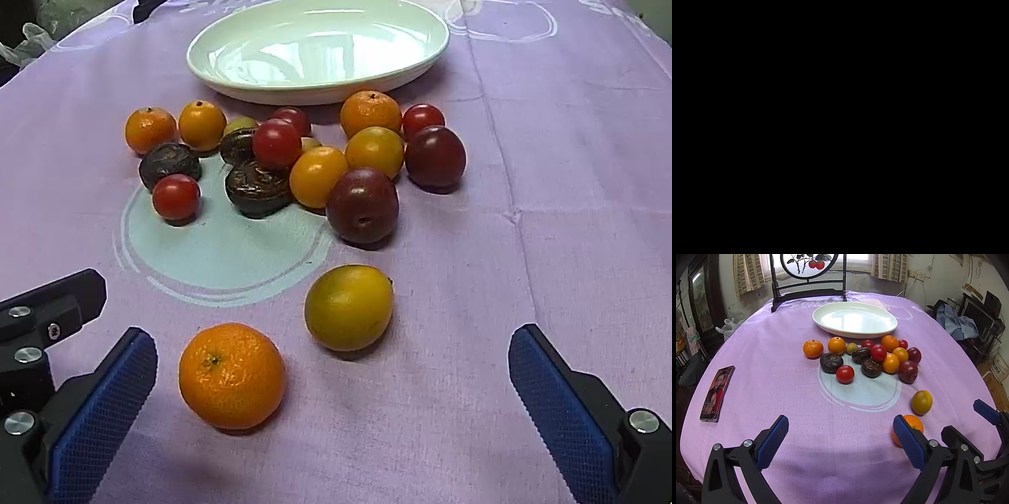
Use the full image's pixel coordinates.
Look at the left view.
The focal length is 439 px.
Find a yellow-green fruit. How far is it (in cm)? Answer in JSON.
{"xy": [349, 307], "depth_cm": 18.1}
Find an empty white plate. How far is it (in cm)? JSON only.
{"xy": [319, 50], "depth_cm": 43.4}
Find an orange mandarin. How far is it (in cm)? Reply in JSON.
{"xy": [232, 376], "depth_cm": 15.6}
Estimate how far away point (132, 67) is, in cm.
46.9
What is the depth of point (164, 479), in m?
0.151
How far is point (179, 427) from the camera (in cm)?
17.1
